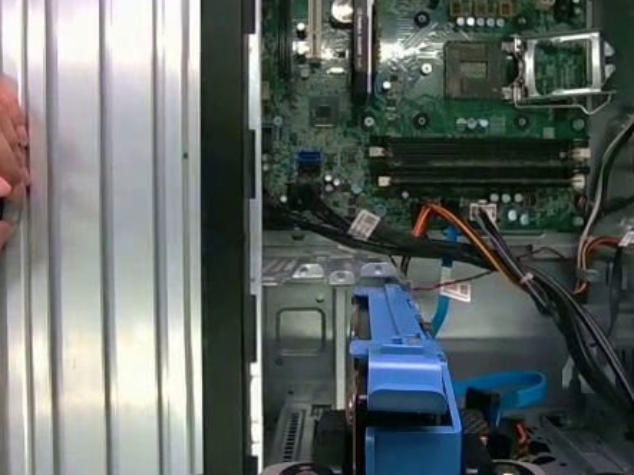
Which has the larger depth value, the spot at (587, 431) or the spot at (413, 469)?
the spot at (587, 431)

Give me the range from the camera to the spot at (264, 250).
roughly 43.2 cm

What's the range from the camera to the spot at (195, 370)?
roughly 45.0 cm

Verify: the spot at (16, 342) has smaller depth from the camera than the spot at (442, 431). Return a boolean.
false

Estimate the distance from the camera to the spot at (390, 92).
roughly 41.4 cm

